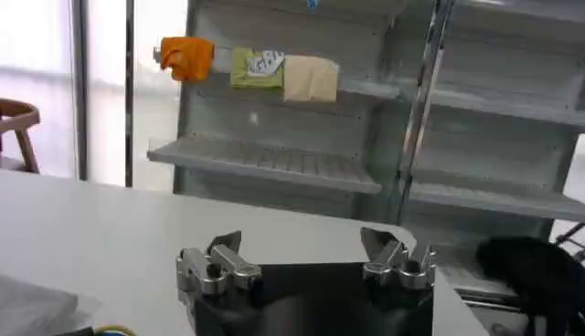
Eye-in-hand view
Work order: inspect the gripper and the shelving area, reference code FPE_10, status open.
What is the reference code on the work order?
The reference code is FPE_10.
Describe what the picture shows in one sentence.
A gripper is held over a white table, with grey metal shelves behind it that have orange, green and beige cloths hanging from one of them.
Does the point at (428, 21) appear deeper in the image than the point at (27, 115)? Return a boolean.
False
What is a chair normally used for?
A chair is normally used for sitting on.
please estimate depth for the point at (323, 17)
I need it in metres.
Approx. 1.37 m
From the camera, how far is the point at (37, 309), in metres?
Approx. 0.29 m
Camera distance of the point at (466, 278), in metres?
Approx. 1.26 m
